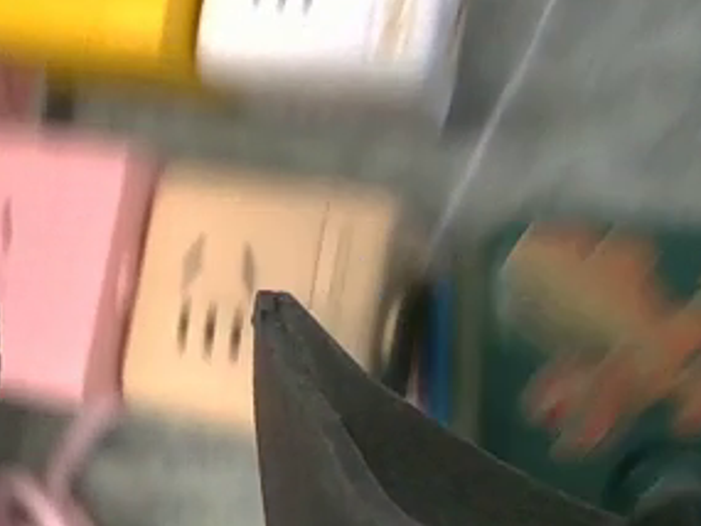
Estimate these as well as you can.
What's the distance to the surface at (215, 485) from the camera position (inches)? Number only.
12.9
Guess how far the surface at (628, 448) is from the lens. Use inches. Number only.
7.1
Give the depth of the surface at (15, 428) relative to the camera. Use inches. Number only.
13.0
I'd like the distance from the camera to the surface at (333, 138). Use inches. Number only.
12.9
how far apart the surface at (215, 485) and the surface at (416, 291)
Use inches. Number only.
4.1
